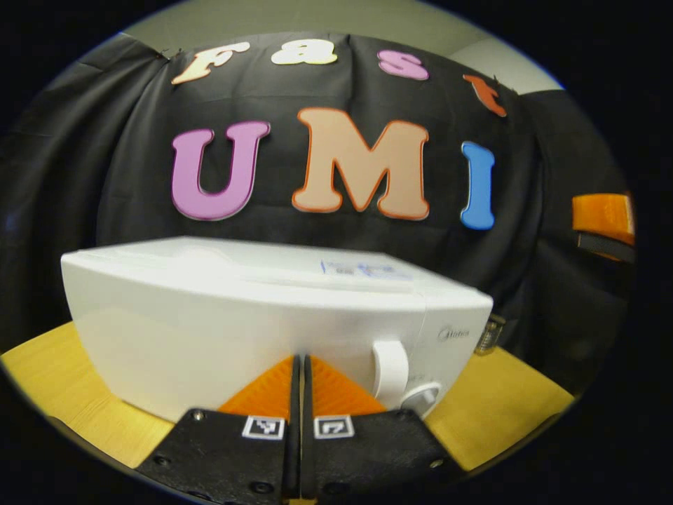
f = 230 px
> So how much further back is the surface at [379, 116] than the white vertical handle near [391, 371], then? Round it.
36 cm
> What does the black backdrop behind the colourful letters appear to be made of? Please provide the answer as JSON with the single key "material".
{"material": "fabric"}
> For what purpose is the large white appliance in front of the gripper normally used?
It is normally used for heating or cooking food.
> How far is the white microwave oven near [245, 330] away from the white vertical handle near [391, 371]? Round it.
10 cm
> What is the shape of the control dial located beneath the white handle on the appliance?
The control dial is round.
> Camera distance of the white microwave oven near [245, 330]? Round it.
12 cm
